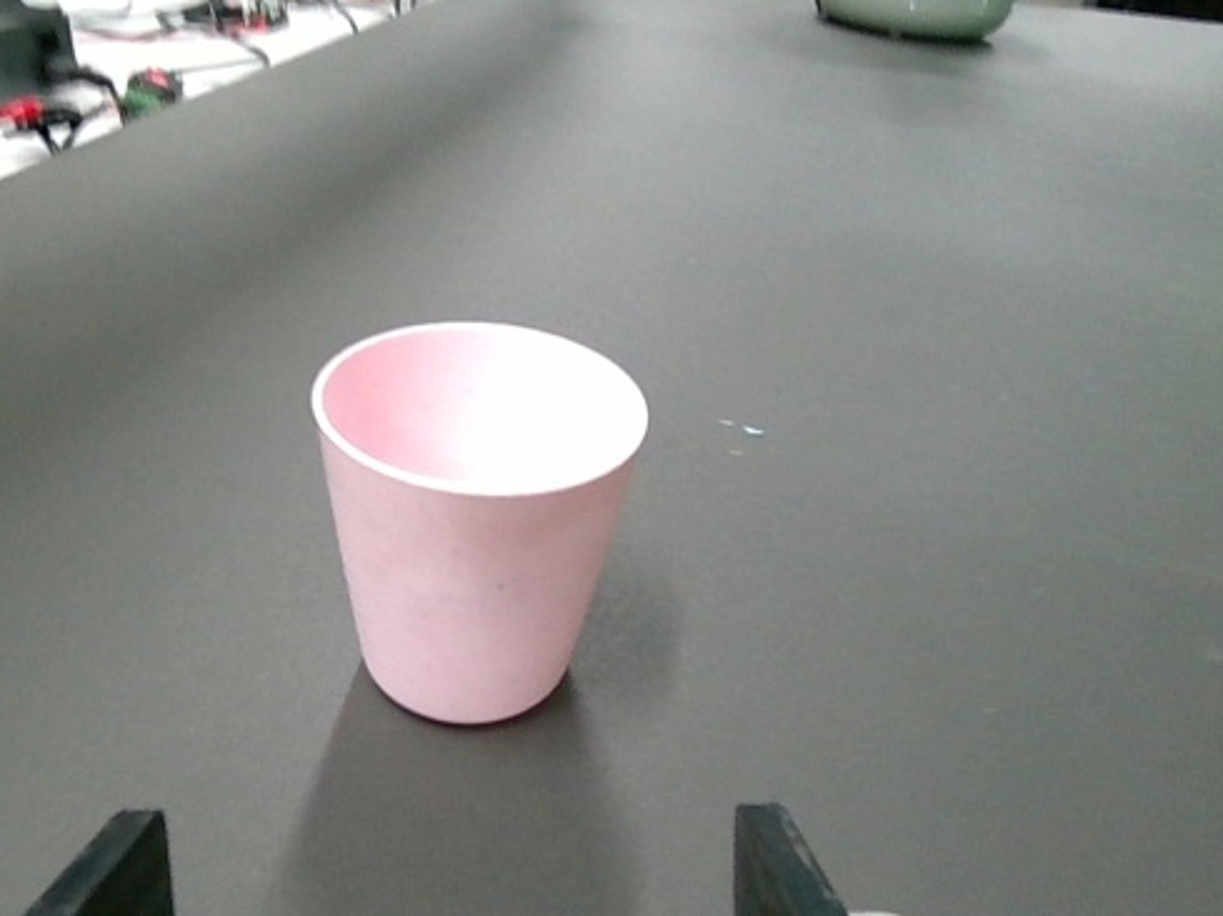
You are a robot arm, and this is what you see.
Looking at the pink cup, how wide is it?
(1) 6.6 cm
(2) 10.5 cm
(1)
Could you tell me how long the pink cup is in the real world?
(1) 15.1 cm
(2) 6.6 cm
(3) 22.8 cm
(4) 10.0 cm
(4)
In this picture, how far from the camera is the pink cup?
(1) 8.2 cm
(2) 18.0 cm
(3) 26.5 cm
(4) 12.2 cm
(3)
